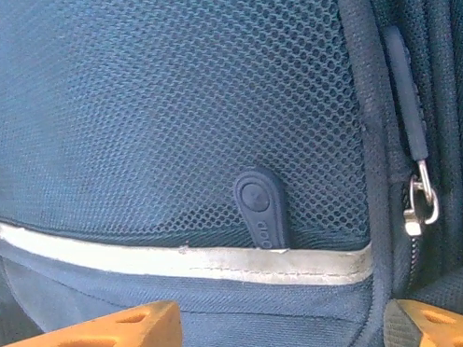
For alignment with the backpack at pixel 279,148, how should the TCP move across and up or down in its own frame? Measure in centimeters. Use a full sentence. The sideways and vertical offset from the gripper's axis to the backpack at pixel 279,148 is 0.3 cm to the left and 4.4 cm up.
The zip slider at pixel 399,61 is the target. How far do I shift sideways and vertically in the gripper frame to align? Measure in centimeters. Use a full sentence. The sideways and vertical offset from the gripper's axis to the zip slider at pixel 399,61 is 2.2 cm to the right and 6.4 cm up.
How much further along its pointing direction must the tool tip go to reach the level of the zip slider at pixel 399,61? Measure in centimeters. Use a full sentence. Along the gripper's pointing direction, the zip slider at pixel 399,61 lies ahead of the fingertips by 0.8 cm.
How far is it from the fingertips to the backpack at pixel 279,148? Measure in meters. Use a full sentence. The gap from the gripper tips to the backpack at pixel 279,148 is around 0.045 m.
